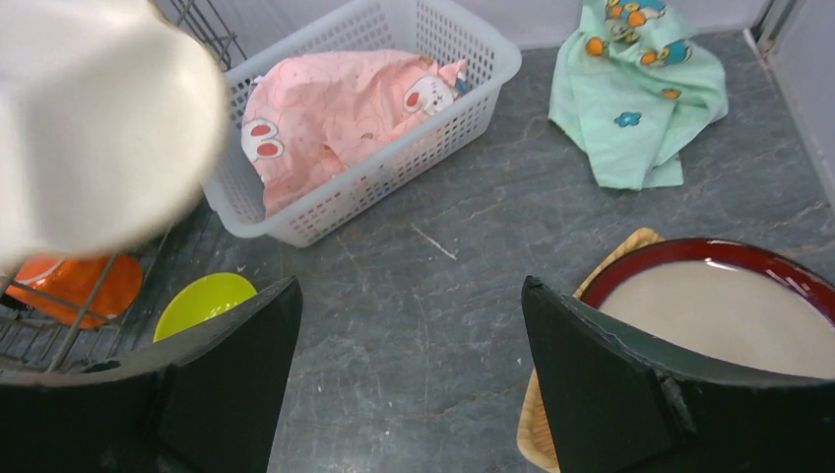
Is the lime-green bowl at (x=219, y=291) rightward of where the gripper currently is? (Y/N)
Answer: N
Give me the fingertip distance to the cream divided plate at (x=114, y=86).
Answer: 9.0 inches
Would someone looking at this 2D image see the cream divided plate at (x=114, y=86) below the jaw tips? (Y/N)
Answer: N
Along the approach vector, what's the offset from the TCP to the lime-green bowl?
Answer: 6.3 inches
